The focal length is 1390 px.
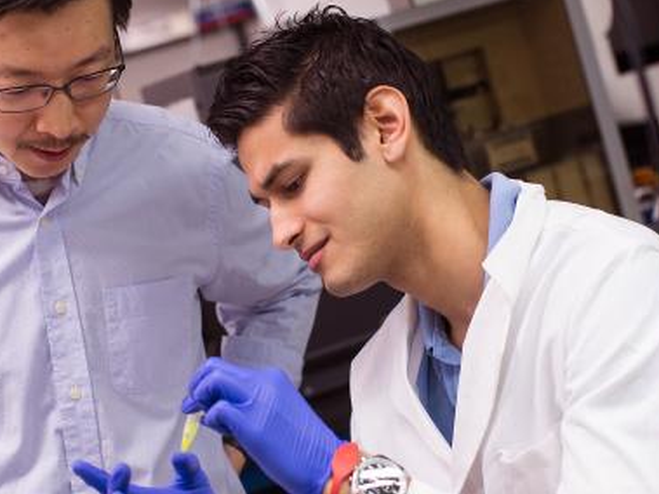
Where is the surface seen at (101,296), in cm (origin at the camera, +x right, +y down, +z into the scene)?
(-33, 7, 202)

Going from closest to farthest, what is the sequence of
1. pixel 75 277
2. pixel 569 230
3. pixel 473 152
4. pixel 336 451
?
pixel 336 451
pixel 569 230
pixel 75 277
pixel 473 152

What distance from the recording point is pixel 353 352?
3.61 m

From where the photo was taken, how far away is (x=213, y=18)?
6438 mm

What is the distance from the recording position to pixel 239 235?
7.14 feet

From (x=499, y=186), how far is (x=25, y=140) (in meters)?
0.60

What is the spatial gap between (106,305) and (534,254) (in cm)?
70

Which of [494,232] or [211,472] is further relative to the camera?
[211,472]

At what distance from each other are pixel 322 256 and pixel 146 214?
546mm

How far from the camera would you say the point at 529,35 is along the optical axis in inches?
157

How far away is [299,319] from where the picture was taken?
2284mm

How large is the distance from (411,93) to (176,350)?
0.61m

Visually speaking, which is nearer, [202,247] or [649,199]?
[202,247]

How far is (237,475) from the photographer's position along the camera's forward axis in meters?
2.24

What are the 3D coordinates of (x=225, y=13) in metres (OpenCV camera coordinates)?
(-0.49, -1.09, 6.49)

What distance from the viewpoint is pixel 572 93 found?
12.8 ft

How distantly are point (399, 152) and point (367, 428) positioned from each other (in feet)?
1.23

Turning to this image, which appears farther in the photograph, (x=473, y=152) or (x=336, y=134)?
(x=473, y=152)

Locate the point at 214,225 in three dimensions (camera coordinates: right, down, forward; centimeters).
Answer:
(-18, -3, 216)

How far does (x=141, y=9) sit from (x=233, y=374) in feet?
17.2

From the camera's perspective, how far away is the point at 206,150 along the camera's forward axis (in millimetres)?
2156

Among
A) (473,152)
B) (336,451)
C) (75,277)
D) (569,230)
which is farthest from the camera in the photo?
(473,152)

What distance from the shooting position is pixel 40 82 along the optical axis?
1.70 meters
